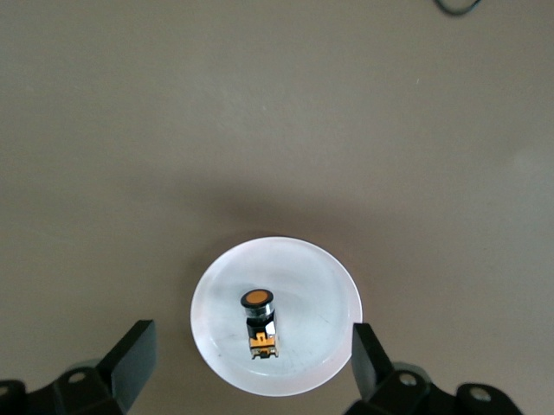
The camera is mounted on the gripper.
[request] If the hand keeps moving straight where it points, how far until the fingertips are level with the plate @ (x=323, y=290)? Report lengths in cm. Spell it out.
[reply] twenty centimetres
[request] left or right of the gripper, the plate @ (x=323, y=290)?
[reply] right
